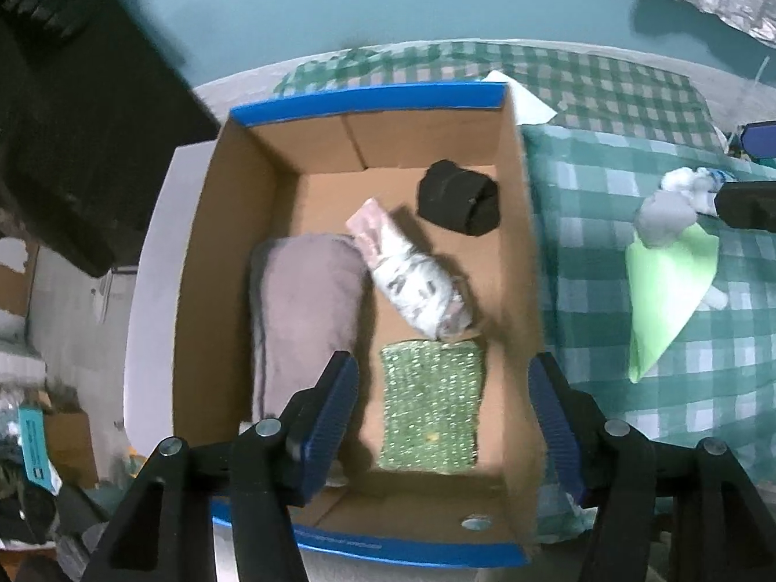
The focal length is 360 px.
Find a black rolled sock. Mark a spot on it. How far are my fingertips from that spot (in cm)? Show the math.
Where the fingertips would meet: pixel (440, 357), depth ~ 13.1 cm
Black rolled sock: pixel (457, 196), depth ~ 26.8 cm
Ahead = object depth - fingertip depth = 26.8 - 13.1 = 13.7 cm
Right of the fingertips ~ 1.3 cm
Down from the fingertips ~ -8.6 cm
Total distance = sqrt(ahead**2 + right**2 + down**2) = sqrt(13.7**2 + 1.3**2 + (-8.6)**2) = 16.2 cm
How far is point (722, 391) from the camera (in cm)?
25.6
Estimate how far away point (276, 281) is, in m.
0.275
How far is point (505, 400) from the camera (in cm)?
26.0
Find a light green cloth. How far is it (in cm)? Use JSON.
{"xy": [668, 292], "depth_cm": 27.9}
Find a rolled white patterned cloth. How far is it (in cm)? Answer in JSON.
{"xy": [414, 280], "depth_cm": 24.8}
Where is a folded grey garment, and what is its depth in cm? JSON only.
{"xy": [304, 303], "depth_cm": 26.4}
